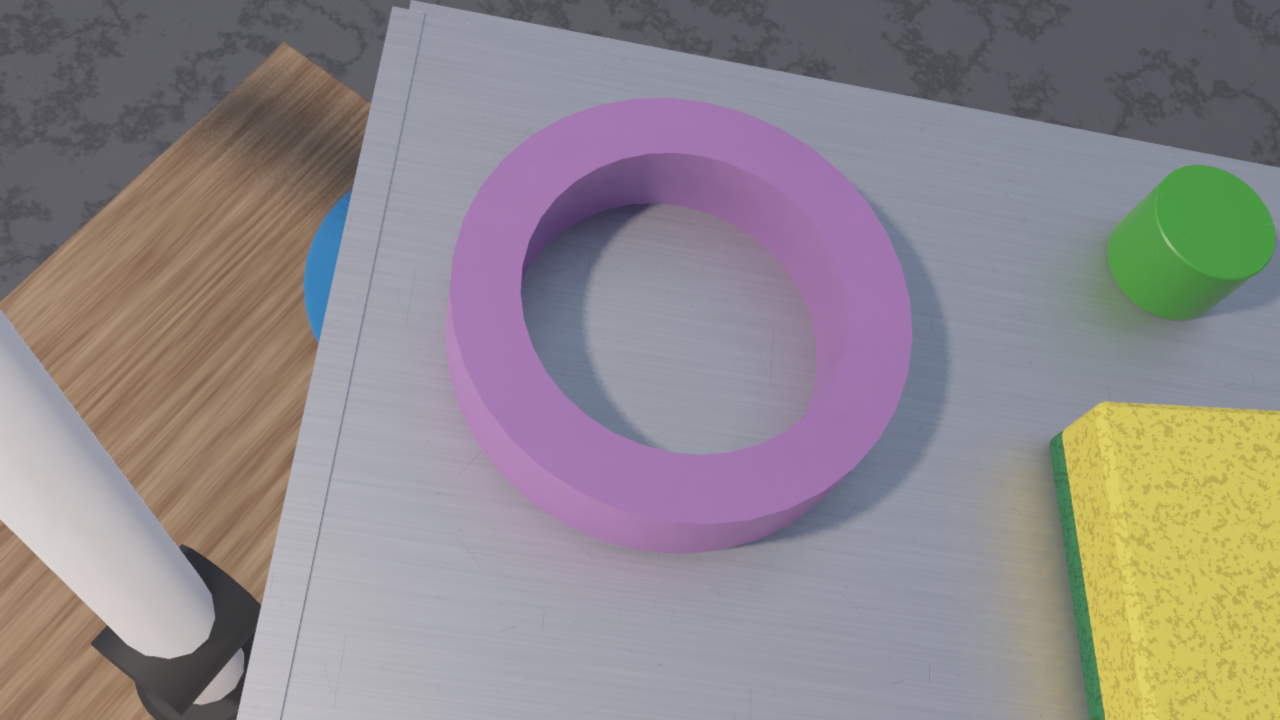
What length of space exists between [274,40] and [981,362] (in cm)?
167.5

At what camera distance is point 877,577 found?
0.308m

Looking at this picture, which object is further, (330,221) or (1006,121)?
(330,221)

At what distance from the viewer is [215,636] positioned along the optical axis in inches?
23.43

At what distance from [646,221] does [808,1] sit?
1.795 meters

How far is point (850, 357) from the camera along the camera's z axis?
0.302 metres

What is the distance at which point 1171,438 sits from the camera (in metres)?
0.306

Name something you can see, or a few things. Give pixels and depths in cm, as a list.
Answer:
- cylinder (1191,242): 33.1 cm

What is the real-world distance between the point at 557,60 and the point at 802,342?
0.326 ft

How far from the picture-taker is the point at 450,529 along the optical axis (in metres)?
0.294

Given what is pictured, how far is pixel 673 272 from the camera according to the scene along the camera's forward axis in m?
0.330

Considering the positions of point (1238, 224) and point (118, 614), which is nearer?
point (1238, 224)

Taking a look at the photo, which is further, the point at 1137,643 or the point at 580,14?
the point at 580,14

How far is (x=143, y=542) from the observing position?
1.654ft

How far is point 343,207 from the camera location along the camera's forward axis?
2.702ft

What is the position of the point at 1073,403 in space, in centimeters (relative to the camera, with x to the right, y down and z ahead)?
(11.0, 1.1, 33.6)

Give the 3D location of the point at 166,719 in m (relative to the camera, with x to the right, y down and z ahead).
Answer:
(-0.242, 0.184, 0.677)
